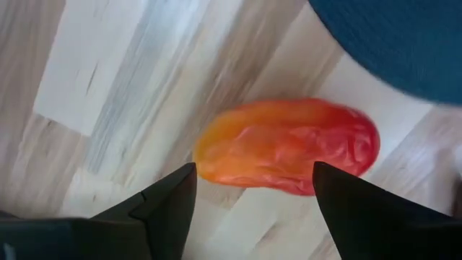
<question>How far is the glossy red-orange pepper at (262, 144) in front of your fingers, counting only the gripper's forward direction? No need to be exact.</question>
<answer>approx. 40 millimeters</answer>
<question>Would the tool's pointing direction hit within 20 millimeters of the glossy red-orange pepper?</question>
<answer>yes</answer>
